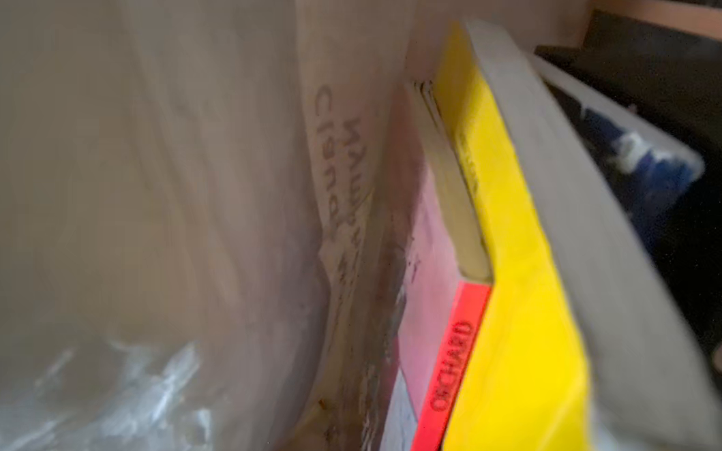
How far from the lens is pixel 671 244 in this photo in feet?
0.251

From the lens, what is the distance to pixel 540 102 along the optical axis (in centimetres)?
8.3

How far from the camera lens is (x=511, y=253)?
0.063 meters

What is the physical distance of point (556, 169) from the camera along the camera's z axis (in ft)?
0.217

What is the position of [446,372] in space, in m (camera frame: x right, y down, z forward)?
(0.014, 0.023, 0.073)

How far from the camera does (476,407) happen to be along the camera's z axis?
66 mm

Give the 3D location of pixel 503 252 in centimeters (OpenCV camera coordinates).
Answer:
(2.1, 0.4, 6.6)

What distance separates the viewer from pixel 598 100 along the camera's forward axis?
94 millimetres

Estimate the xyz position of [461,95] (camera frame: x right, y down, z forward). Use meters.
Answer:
(0.022, -0.026, 0.099)

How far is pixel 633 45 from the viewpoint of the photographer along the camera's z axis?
13.1 cm

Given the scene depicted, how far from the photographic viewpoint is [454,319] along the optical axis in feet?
0.227

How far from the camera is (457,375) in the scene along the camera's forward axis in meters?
0.073
